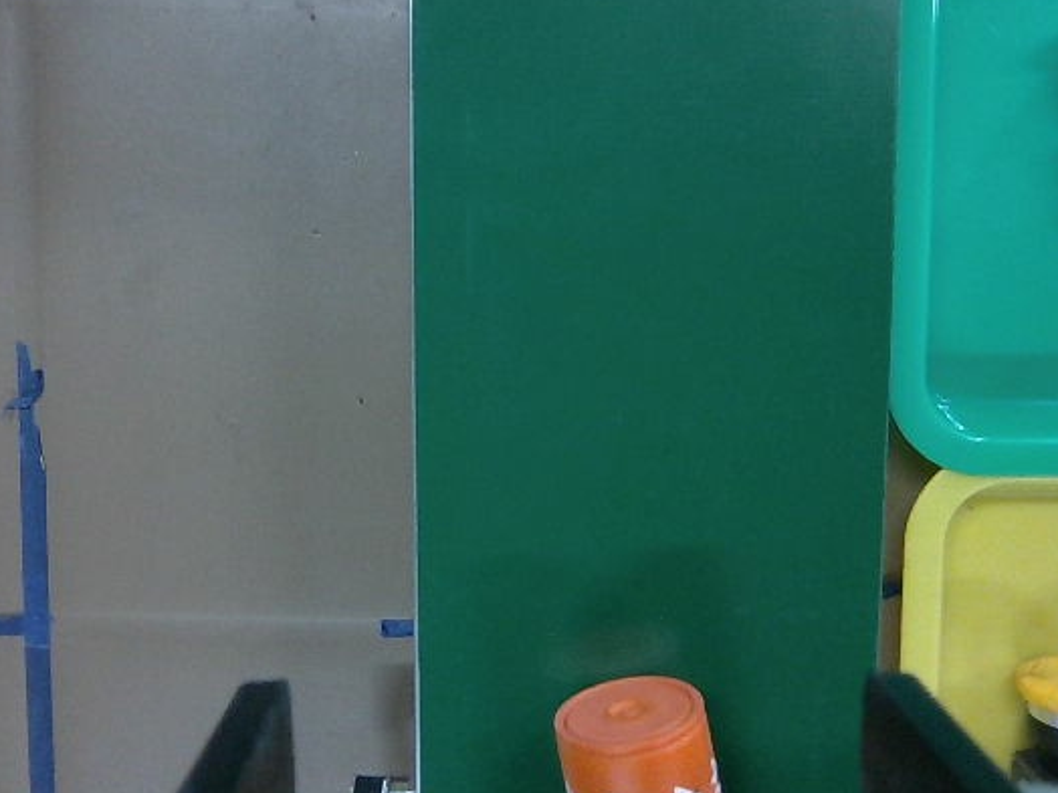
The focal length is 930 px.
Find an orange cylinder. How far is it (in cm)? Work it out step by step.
Pixel: (639, 765)
Opposite edges: (565, 780), (714, 754)
Apparent size = √((714 − 565)² + (780 − 754)²) = 151 px
Real size ≈ 4.3 cm
Distance from the camera = focal length × real size ÷ apparent size = 930 × 4.3 ÷ 151 = 26.5 cm
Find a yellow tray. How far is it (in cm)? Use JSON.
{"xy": [984, 565], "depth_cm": 36.6}
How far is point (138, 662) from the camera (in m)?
0.373
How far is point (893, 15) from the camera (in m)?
0.281
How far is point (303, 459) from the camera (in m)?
0.365
